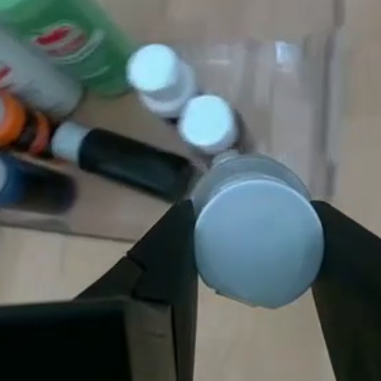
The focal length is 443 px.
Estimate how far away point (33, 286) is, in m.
0.32
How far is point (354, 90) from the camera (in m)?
0.30
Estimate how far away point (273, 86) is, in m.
0.31
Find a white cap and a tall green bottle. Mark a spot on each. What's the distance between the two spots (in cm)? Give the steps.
White cap: pixel (259, 230), depth ≈ 8.3 cm
Tall green bottle: pixel (53, 21), depth ≈ 22.5 cm
Offset in the image plane ≈ 12.0 cm
Depth offset = 22.5 - 8.3 = 14.2 cm
Distance = √(offset in the image plane² + depth offset²) = √(12.0² + 14.2²) = 18.6 cm
